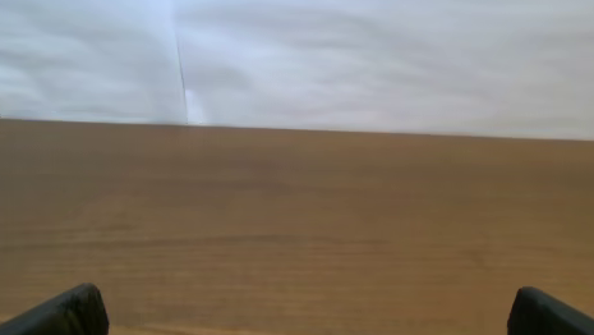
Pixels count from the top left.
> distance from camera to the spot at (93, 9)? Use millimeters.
Close to 595 millimeters.
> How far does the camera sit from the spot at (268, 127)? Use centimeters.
It's roughly 66.1 centimeters from the lens.
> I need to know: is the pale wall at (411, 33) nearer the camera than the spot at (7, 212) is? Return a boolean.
false
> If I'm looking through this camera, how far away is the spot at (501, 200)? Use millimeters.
It's about 485 millimeters away.
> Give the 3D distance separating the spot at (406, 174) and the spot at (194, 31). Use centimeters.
Somewhere around 35.4 centimeters.
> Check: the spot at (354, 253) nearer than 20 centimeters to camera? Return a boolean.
false
